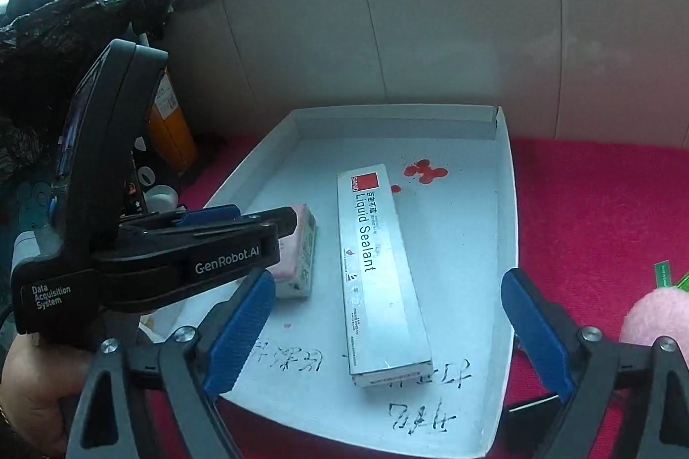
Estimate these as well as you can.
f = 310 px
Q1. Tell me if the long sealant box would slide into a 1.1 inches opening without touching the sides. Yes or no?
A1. No.

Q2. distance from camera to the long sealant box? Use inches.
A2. It's 5.8 inches away.

